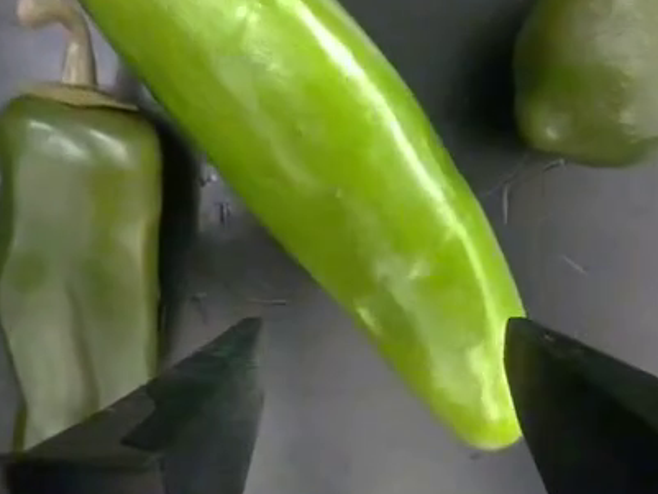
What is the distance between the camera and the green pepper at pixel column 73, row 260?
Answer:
12.3 centimetres
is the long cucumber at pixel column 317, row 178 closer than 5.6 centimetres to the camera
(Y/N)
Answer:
N
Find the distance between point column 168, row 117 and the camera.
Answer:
15.1 centimetres
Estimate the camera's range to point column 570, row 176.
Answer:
16.7 centimetres
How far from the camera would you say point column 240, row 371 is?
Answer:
8.4 centimetres
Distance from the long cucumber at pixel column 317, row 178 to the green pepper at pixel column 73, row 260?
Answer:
5.8 centimetres
